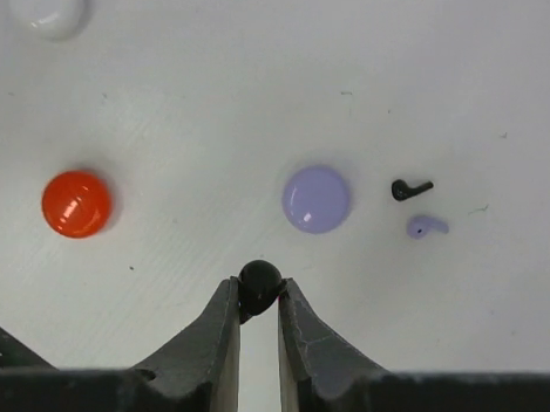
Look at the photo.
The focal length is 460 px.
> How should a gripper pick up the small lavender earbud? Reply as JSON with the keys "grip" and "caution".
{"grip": "pinch it gently by its sides", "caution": "use light force, since it is tiny and could slip or be damaged"}
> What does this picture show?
A gripper holds a shiny black object above a white surface with rounded red, lavender and white objects and two small earbuds on it.
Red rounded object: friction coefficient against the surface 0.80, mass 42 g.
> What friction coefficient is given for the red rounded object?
It is 0.80.
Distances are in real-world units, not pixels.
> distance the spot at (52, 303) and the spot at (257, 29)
257 millimeters.
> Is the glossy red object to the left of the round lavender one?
Yes, the red object is to the left of the lavender one.
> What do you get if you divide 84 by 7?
Dividing 84 by 7 gives 12.
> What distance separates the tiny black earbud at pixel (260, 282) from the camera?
134 millimeters.
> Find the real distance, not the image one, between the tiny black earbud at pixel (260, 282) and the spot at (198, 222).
218 millimeters.
